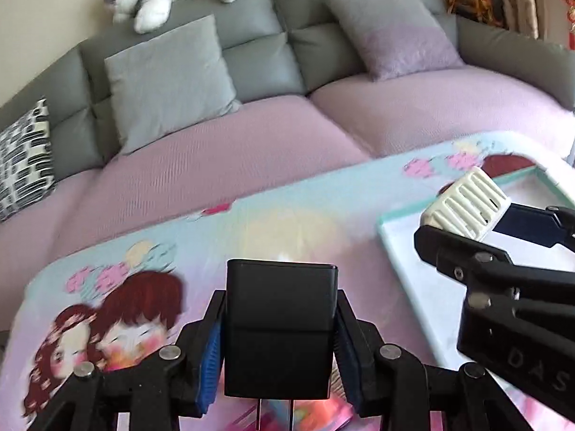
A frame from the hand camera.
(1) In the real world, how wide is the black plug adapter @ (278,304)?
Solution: 39 mm
